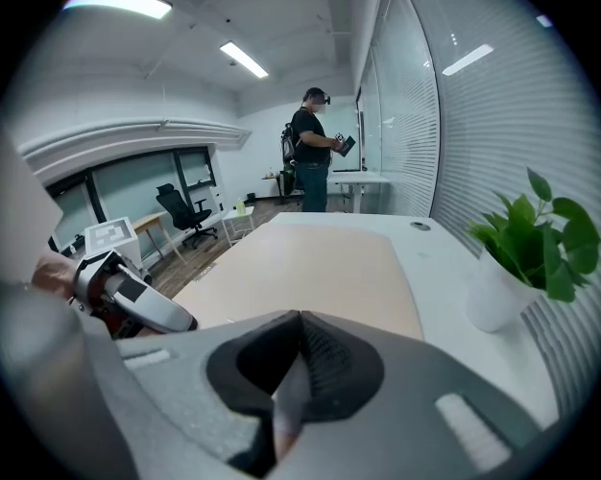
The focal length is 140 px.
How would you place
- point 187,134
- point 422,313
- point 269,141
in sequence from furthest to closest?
point 269,141 → point 187,134 → point 422,313

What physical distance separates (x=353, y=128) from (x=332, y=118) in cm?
56.5

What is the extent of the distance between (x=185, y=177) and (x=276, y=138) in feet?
8.08

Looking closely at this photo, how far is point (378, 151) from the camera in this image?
1.47m

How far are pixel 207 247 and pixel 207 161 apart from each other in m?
2.44

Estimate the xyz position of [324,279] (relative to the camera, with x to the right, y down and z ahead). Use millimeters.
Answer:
(36, 60, 213)

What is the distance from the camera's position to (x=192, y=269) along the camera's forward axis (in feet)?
5.32

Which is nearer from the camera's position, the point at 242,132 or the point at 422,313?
the point at 422,313

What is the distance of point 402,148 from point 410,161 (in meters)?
0.19

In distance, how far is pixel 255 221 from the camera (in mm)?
2825

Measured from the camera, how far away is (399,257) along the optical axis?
26.8cm

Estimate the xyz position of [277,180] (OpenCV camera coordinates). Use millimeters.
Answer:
(-566, -1483, 3463)

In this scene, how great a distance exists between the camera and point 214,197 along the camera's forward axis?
172.0 cm

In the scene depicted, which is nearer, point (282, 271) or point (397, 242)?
point (282, 271)

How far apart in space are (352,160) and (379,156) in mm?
2053

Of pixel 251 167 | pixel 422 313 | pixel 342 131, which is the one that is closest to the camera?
pixel 422 313

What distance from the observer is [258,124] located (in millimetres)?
3326

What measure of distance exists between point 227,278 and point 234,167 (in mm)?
4460

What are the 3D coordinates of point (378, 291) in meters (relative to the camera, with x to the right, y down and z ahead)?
(0.108, 0.071, 0.179)

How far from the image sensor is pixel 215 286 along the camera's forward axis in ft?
0.77

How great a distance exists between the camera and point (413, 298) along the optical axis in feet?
0.60

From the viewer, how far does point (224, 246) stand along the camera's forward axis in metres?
2.06

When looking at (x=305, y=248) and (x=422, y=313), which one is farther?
(x=305, y=248)
